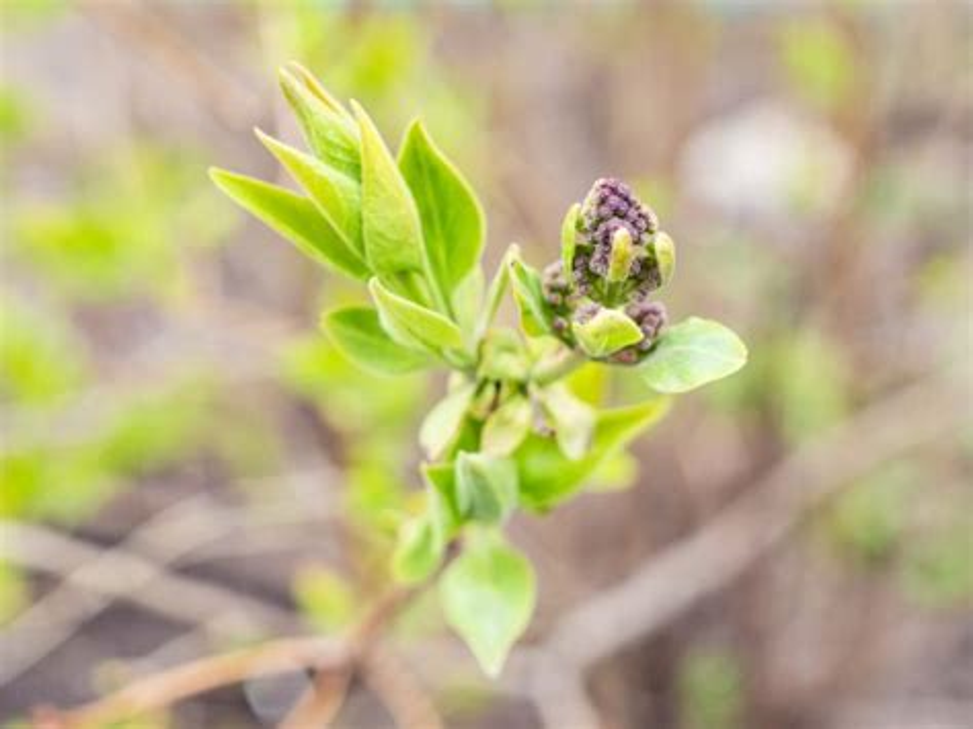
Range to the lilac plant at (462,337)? Somewhere near 10.1 in.
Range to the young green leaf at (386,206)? Somewhere near 9.6 in.
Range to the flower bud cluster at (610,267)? Somewhere near 9.0 in.
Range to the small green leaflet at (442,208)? Somewhere near 10.5 in.
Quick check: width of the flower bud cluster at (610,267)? The flower bud cluster at (610,267): about 0.7 in.
